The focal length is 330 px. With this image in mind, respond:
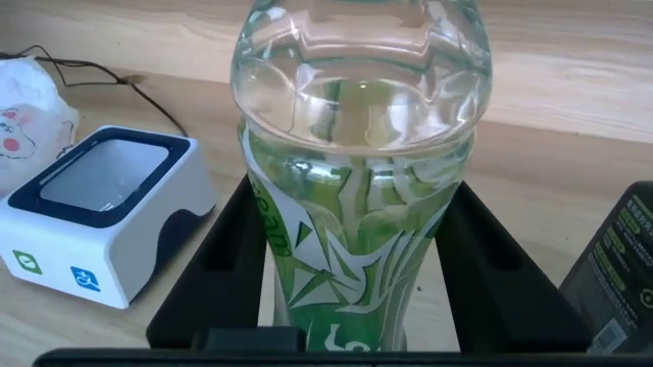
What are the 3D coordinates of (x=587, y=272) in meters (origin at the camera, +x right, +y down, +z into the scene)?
(0.153, 0.052, 0.193)

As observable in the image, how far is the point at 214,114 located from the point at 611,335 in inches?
17.83

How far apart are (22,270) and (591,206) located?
1.529 feet

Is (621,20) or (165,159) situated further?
(621,20)

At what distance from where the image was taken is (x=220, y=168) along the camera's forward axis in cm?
36.4

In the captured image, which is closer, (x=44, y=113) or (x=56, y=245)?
(x=56, y=245)

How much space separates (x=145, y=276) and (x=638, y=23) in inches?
20.95

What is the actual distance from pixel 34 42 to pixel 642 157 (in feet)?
3.15

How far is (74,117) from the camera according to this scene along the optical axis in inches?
15.29

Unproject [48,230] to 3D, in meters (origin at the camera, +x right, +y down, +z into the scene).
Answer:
(-0.163, 0.028, 0.194)

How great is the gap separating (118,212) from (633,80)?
1.765 feet

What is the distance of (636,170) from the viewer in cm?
36.3

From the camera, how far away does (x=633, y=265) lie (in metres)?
0.16

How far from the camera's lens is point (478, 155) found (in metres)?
0.39

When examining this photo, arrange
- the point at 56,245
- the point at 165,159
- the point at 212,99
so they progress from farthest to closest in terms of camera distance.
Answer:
the point at 212,99, the point at 165,159, the point at 56,245

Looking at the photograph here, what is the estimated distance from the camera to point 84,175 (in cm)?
24.4

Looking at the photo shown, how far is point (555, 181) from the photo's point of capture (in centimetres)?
34.8

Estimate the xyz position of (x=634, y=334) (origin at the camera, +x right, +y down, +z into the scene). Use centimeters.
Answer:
(14.6, 7.2, 15.7)

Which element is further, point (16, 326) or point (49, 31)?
point (49, 31)

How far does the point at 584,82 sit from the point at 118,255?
511mm

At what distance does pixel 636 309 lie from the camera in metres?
0.16

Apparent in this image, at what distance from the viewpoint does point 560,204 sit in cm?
31.9

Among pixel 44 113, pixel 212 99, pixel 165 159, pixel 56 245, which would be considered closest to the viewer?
pixel 56 245
